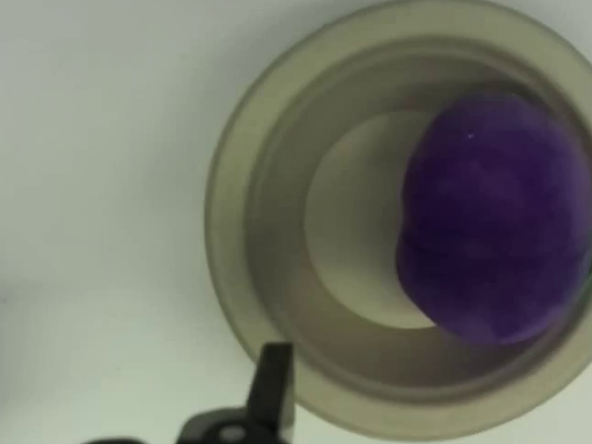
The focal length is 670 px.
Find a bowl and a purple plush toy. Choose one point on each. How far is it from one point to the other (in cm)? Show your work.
Bowl: at (335, 112), depth ≈ 24.9 cm
Purple plush toy: at (495, 255), depth ≈ 21.7 cm
Difference across the image ≈ 7.5 cm
Depth difference = 24.9 - 21.7 = 3.2 cm
Distance = sqrt(difference across the image^2 + depth difference^2) = sqrt(7.5^2 + 3.2^2) = 8.2 cm
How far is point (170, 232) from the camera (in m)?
0.269
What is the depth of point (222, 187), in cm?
23.1
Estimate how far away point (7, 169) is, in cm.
26.1
